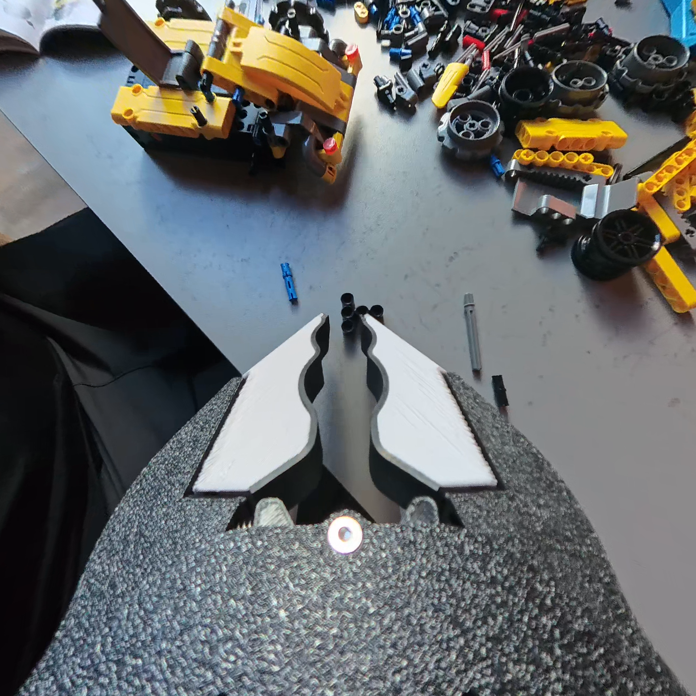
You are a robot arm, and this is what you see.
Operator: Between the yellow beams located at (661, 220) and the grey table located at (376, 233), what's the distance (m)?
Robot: about 0.156m
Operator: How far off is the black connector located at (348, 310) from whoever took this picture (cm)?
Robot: about 16.6cm
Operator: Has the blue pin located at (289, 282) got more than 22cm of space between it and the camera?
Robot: no
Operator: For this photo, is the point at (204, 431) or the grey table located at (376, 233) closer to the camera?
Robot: the point at (204, 431)
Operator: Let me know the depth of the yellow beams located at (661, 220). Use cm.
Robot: about 16.1cm
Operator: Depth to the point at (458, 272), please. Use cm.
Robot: about 17.1cm
